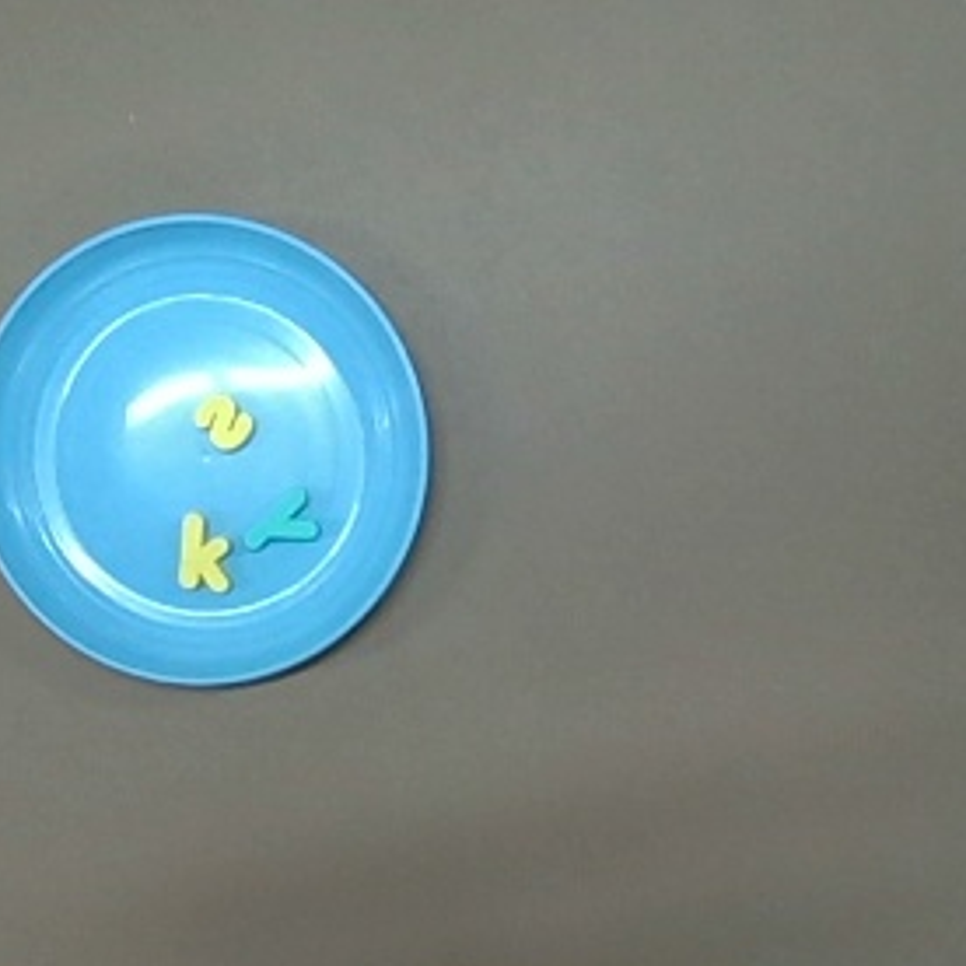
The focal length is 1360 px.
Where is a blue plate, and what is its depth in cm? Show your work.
Location: (197, 414)
Opposite edges: (199, 218), (199, 684)
Size in the image = 684 - 218 = 466 px
Actual size: about 19.7 cm
Depth = focal length * actual size / size in the image = 1360 * 19.7 / 466 = 57.5 cm
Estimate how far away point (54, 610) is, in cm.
59.1
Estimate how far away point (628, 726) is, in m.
0.607
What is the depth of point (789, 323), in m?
0.584
